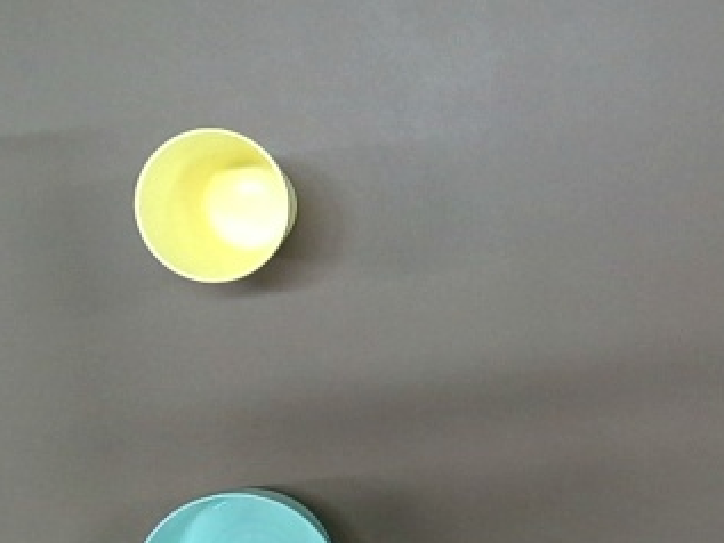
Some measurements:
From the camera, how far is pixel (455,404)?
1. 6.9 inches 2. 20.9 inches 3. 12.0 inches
2. 20.9 inches
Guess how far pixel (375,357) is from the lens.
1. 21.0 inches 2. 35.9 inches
1. 21.0 inches
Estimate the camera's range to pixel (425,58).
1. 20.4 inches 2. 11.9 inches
1. 20.4 inches
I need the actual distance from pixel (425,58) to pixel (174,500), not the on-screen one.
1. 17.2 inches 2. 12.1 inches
2. 12.1 inches
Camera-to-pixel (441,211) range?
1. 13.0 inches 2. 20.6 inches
2. 20.6 inches
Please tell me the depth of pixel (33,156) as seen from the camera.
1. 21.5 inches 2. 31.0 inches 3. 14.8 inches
1. 21.5 inches
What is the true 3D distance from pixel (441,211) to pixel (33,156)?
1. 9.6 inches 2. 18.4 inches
1. 9.6 inches
